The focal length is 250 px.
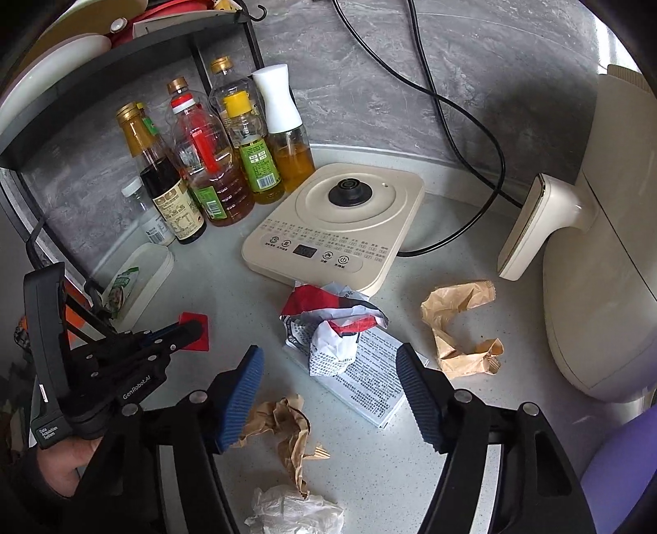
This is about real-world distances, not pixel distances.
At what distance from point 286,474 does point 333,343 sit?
0.404ft

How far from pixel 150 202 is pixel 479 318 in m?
0.478

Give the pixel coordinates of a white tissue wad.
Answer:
[296, 513]

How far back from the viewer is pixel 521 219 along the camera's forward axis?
16.6 centimetres

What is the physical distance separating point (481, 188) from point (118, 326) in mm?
534

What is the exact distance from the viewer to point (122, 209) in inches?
12.84

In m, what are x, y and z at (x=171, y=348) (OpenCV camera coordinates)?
(-0.124, 0.053, 0.165)

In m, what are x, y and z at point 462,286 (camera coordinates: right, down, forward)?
(0.117, 0.004, 0.199)

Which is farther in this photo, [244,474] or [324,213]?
[324,213]

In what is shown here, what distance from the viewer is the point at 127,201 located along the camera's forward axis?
327mm

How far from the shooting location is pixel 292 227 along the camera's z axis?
0.960 feet

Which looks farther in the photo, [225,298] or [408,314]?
[225,298]

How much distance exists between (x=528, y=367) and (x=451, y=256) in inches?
5.80

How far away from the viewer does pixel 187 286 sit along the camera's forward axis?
0.305 meters

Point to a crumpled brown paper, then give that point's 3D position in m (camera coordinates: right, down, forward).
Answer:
(283, 427), at (-0.033, 0.108, 0.162)

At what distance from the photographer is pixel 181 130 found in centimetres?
25.6

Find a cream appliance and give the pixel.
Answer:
(595, 246)

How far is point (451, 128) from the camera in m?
0.253

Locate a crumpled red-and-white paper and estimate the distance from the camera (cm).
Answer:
(332, 324), 14.3 cm

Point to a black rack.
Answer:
(122, 54)

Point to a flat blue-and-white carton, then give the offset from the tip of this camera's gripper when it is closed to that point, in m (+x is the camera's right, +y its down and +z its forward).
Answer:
[369, 382], offset (0.029, 0.038, 0.045)

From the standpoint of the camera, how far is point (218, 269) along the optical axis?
0.313m

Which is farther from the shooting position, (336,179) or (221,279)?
(336,179)
